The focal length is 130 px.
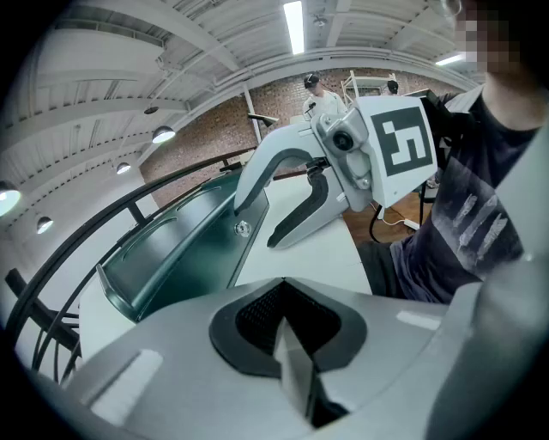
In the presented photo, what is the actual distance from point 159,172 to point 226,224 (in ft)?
16.134

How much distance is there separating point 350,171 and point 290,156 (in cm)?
5.6

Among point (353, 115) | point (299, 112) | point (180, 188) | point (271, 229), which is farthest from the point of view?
point (180, 188)

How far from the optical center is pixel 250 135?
2.415 metres

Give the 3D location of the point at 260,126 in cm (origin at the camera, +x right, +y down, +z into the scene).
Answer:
(-31.9, -186.7, 229.3)

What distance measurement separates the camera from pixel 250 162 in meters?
0.111

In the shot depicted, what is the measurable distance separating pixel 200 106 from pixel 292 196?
138.16 inches

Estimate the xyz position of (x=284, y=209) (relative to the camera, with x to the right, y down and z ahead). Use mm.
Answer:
(15, -17, 226)

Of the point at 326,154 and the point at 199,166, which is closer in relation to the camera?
the point at 326,154

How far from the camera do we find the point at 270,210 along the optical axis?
0.778 feet

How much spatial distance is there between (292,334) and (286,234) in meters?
0.098

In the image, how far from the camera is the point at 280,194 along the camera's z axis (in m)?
0.292

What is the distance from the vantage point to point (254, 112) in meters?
2.120

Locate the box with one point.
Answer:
(185,244)

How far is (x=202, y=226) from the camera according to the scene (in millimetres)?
100

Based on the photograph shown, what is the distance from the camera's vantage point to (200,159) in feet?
9.277

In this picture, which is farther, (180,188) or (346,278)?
(180,188)

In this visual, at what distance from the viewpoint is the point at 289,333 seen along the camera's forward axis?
0.094 m
